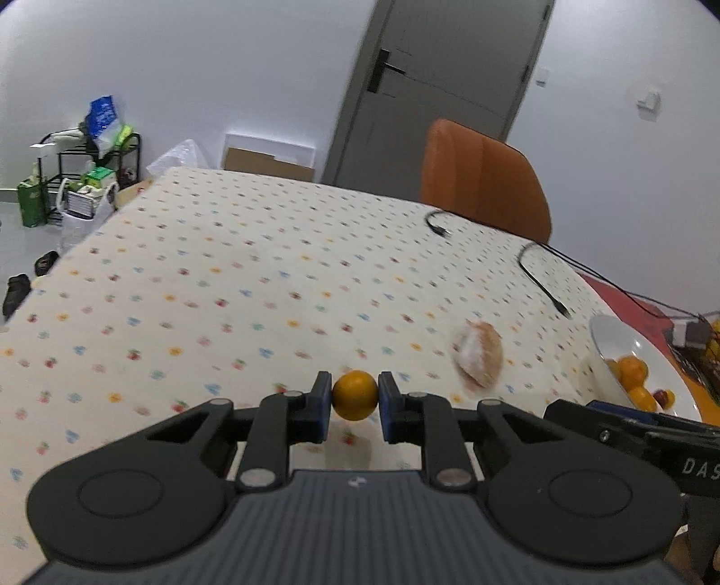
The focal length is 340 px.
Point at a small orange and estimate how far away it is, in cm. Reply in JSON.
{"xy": [354, 394], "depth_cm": 12.7}
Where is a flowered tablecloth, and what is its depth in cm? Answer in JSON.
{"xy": [252, 288], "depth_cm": 24.1}
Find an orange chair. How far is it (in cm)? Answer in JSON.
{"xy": [484, 178], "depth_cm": 70.1}
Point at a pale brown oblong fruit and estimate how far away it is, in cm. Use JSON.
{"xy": [479, 358], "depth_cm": 22.1}
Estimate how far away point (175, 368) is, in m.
0.165
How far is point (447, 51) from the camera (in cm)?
126.2
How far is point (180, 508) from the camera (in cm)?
4.6
